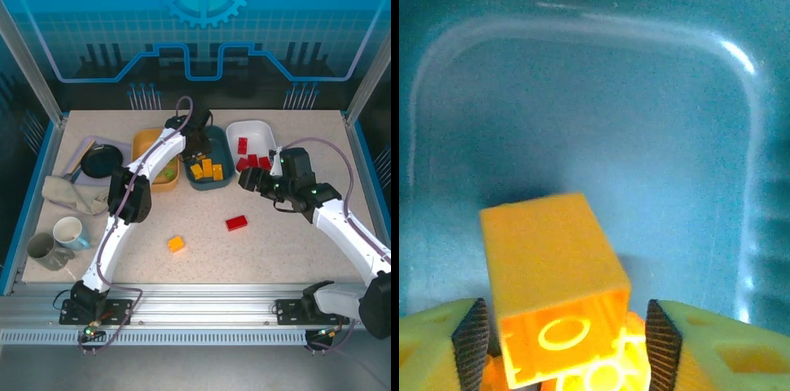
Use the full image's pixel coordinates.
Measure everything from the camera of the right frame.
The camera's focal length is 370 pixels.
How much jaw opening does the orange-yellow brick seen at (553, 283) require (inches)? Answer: 1.2
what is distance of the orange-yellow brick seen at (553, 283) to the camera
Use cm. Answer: 8.3
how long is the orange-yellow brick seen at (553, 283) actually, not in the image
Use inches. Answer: 1.8
